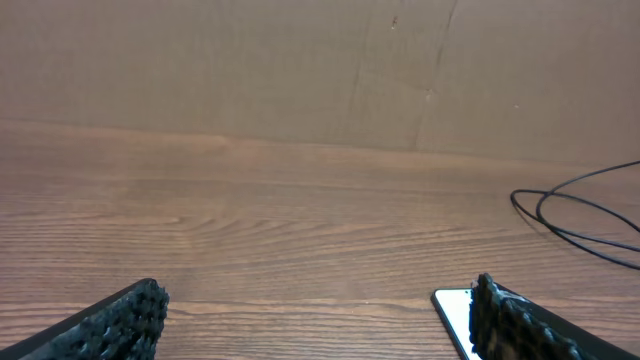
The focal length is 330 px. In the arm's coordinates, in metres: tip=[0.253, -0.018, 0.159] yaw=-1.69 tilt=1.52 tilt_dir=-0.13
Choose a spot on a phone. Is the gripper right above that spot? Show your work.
Phone: pixel (452, 299)
Spot straight below the gripper: below the picture
Error right in the picture ≈ 0.159 m
Error up in the picture ≈ 0.157 m
Picture right, in the arm's axes = (cos(yaw), sin(yaw)) = (cos(-1.69), sin(-1.69)) = (-0.119, -0.993)
Picture up, in the arm's axes = (-sin(yaw), cos(yaw)) = (0.993, -0.119)
Move = error right × picture right + error up × picture up = 0.159 × (-0.119, -0.993) + 0.157 × (0.993, -0.119) = (0.137, -0.177) m
New position = tip + move = (0.253, -0.018) + (0.137, -0.177) = (0.390, -0.195) m
Length of the move = √(0.137² + (-0.177)²) = 0.224 m
Lined up (within 0.02 m)? 0.224 ≥ 0.02, so no
